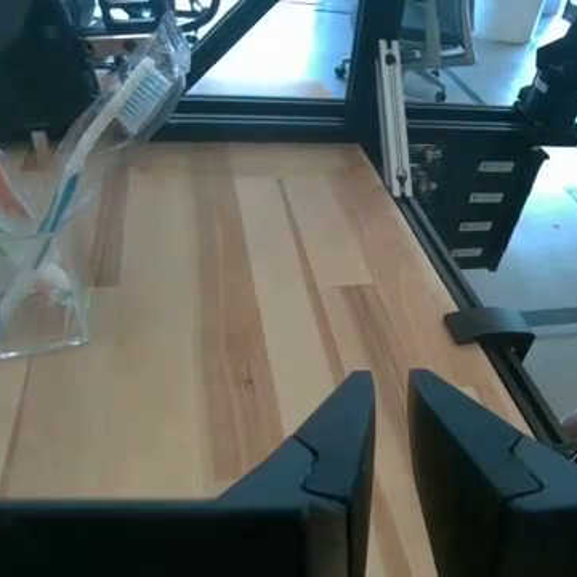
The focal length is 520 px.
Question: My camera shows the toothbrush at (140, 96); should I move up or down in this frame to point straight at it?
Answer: up

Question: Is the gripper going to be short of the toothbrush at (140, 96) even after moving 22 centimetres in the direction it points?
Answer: Nope

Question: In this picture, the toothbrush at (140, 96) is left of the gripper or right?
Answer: left

